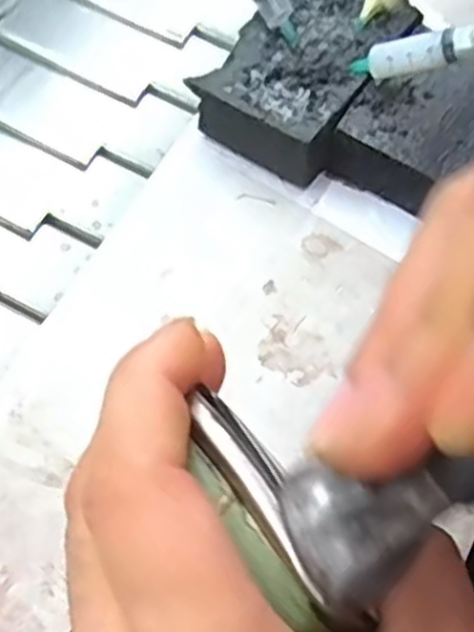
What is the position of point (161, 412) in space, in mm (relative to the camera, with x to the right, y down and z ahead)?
(-14, 19, 139)

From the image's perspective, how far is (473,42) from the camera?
0.40 m

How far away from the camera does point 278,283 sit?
41.8cm

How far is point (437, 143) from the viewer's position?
0.43 metres

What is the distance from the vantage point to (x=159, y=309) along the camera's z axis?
41.0 centimetres

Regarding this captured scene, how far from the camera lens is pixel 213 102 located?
0.45 metres

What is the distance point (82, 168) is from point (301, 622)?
0.45 metres

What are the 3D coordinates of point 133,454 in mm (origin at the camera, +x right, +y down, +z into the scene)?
(-18, 25, 131)

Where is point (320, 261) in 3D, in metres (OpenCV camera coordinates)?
(0.048, -0.026, 0.426)

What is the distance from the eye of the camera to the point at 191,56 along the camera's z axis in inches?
23.11

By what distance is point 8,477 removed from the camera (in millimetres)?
357

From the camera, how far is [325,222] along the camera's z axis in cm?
44.1

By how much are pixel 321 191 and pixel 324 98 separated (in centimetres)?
4.8

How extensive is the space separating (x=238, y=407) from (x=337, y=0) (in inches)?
10.28

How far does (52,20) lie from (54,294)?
0.23 metres

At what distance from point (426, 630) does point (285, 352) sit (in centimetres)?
26.0

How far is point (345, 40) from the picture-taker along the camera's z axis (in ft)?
1.54
